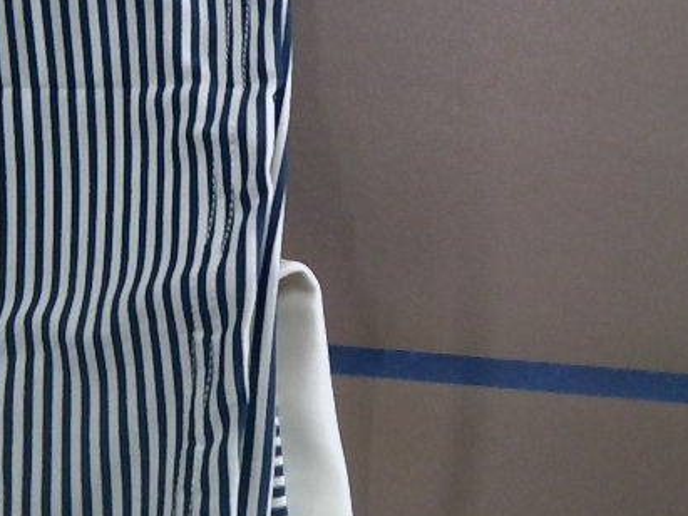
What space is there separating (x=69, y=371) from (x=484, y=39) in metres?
0.179

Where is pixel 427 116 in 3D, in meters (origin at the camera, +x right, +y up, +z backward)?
(0.029, 0.049, -0.270)

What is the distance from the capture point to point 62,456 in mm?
238

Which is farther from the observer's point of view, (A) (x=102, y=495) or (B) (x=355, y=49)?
(B) (x=355, y=49)

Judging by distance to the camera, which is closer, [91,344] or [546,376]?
[91,344]

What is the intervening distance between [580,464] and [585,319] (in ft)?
0.158

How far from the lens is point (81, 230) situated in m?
0.250

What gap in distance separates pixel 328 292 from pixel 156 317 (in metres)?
0.058

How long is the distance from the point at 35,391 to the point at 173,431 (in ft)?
0.149

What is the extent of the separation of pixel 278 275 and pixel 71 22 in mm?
111

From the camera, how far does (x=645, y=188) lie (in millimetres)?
271

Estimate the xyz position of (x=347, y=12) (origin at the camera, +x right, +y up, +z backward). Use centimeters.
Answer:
(0.1, 8.6, -27.2)

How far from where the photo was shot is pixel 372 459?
0.256m

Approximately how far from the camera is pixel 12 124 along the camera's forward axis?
252mm

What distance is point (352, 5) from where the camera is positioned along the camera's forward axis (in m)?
0.272

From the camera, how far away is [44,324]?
24.3 centimetres

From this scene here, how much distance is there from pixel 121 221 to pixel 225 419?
0.073 metres

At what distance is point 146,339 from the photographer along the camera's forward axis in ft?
0.783

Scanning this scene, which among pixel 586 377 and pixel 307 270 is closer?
pixel 307 270

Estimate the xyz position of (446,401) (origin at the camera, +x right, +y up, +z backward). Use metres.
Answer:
(0.034, -0.048, -0.260)

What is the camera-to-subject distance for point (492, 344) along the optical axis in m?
0.263
